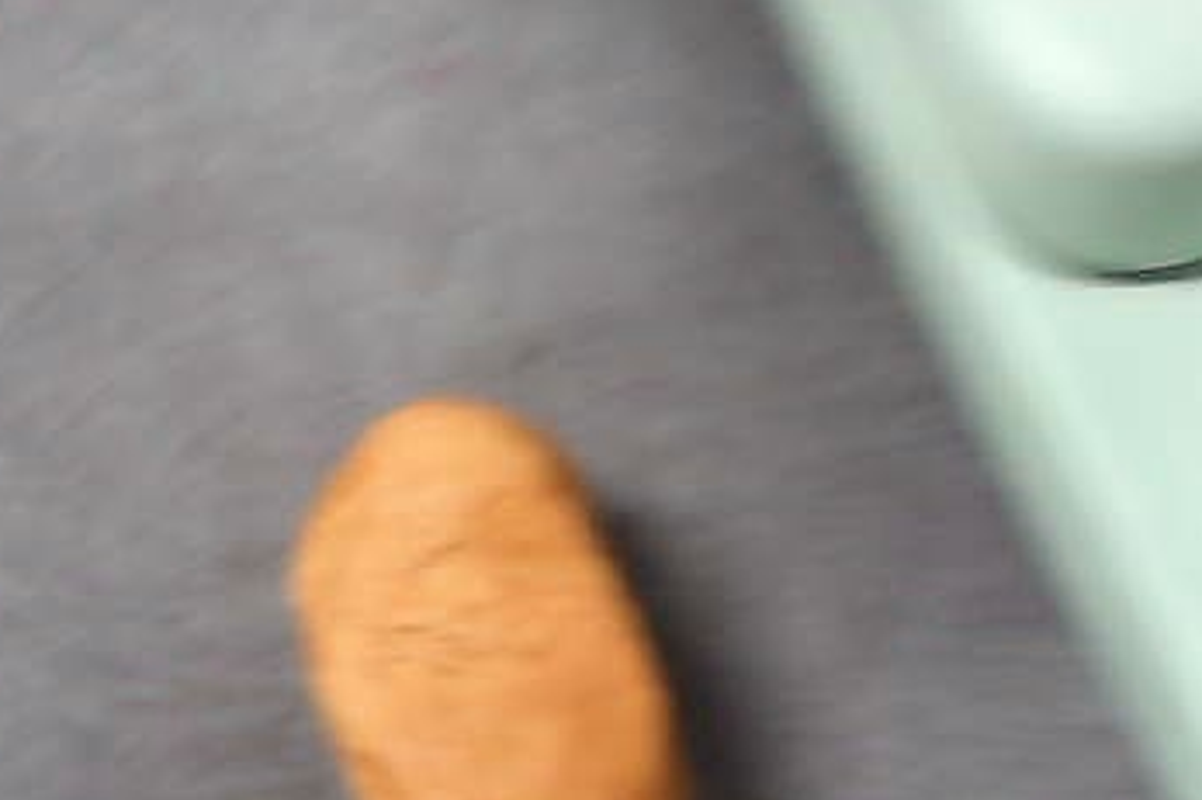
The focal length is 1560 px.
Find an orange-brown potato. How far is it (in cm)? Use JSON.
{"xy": [486, 673], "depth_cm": 21.7}
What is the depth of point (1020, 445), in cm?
23.9
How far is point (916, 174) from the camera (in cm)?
24.8
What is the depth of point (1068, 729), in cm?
26.3
